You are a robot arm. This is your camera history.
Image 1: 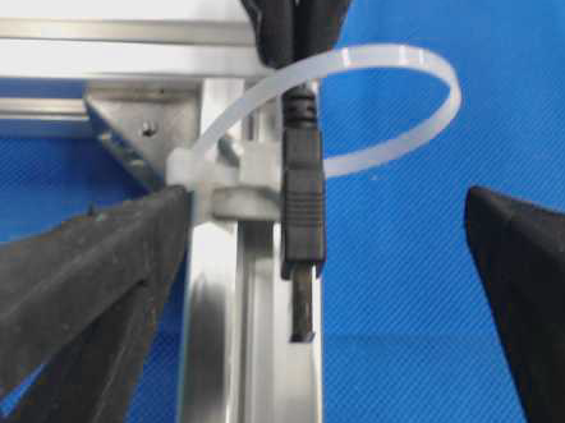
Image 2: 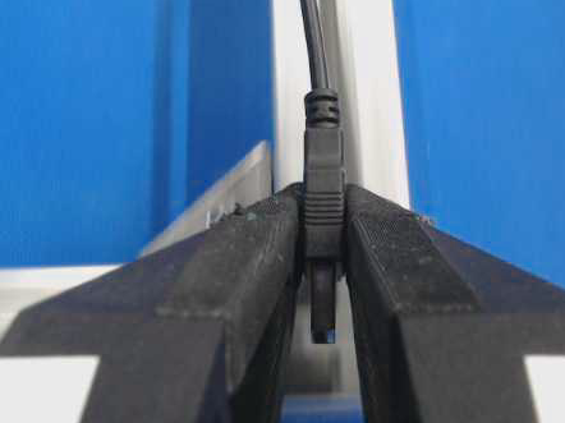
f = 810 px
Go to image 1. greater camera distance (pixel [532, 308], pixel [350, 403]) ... pixel [350, 403]
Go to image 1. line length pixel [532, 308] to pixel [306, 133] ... 2.1 inches
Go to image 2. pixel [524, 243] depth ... 8.2 inches
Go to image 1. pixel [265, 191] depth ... 7.3 inches
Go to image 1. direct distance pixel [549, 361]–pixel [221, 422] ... 2.9 inches
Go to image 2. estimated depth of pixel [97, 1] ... 9.2 inches
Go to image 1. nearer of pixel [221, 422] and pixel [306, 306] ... pixel [306, 306]
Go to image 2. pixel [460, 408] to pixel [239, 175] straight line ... 5.3 inches
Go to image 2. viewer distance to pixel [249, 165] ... 7.7 inches
